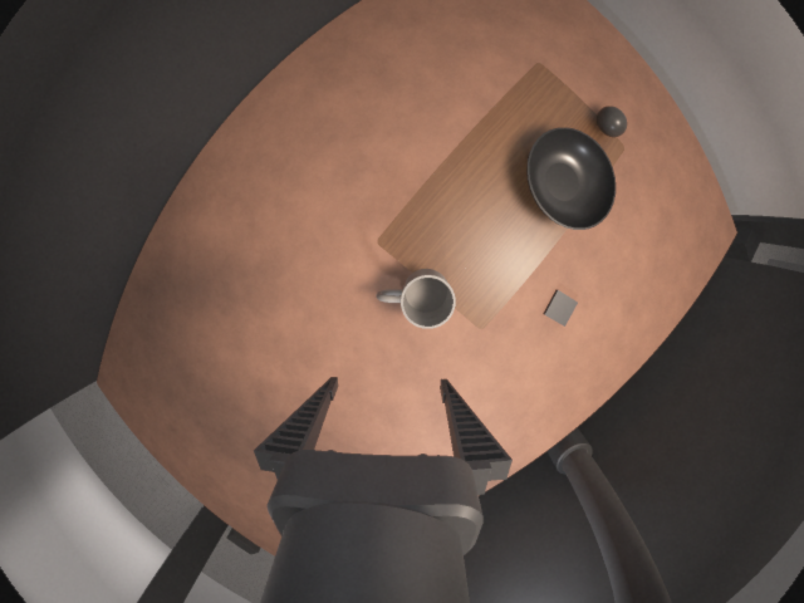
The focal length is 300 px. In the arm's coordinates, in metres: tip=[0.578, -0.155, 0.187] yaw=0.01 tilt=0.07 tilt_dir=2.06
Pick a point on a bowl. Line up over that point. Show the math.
Bowl: at (570, 179)
Spot straight below the gripper: (403, 305)
Offset right in the picture ≈ 0.270 m
Offset up in the picture ≈ 0.197 m
Picture right, in the arm's axes = (cos(yaw), sin(yaw)) = (cos(0.01), sin(0.01)) = (1.000, 0.010)
Picture up, in the arm's axes = (-sin(yaw), cos(yaw)) = (-0.010, 1.000)
Move = offset right · picture right + offset up · picture up = 0.270 · (1.000, 0.010) + 0.197 · (-0.010, 1.000) = (0.268, 0.200) m
Goal = tip + move = (0.578, -0.155) + (0.268, 0.200) = (0.846, 0.045) m
Distance to move = √(0.268² + 0.200²) = 0.334 m
Lined up before moving (within 0.02 m)? 0.334 ≥ 0.02, so no
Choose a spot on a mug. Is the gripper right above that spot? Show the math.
Mug: at (423, 298)
Spot straight below the gripper: (403, 305)
Offset right in the picture ≈ 0.029 m
Offset up in the picture ≈ -0.006 m, after correcting for the viewing angle (in raw pixels, the point is above the landing spot)
Picture right, in the arm's axes = (cos(yaw), sin(yaw)) = (cos(0.01), sin(0.01)) = (1.000, 0.010)
Picture up, in the arm's axes = (-sin(yaw), cos(yaw)) = (-0.010, 1.000)
Move = offset right · picture right + offset up · picture up = 0.029 · (1.000, 0.010) + (-0.006) · (-0.010, 1.000) = (0.029, -0.006) m
Goal = tip + move = (0.578, -0.155) + (0.029, -0.006) = (0.607, -0.161) m
Distance to move = √(0.029² + (-0.006)²) = 0.030 m
Lined up (within 0.02 m)? 0.030 ≥ 0.02, so no
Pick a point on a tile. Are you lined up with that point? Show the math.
Tile: at (560, 308)
Spot straight below the gripper: (403, 305)
Offset right in the picture ≈ 0.260 m
Offset up in the picture ≈ -0.019 m
Picture right, in the arm's axes = (cos(yaw), sin(yaw)) = (cos(0.01), sin(0.01)) = (1.000, 0.010)
Picture up, in the arm's axes = (-sin(yaw), cos(yaw)) = (-0.010, 1.000)
Move = offset right · picture right + offset up · picture up = 0.260 · (1.000, 0.010) + (-0.019) · (-0.010, 1.000) = (0.260, -0.016) m
Goal = tip + move = (0.578, -0.155) + (0.260, -0.016) = (0.838, -0.171) m
Distance to move = √(0.260² + (-0.016)²) = 0.260 m
Lined up (within 0.02 m)? 0.260 ≥ 0.02, so no
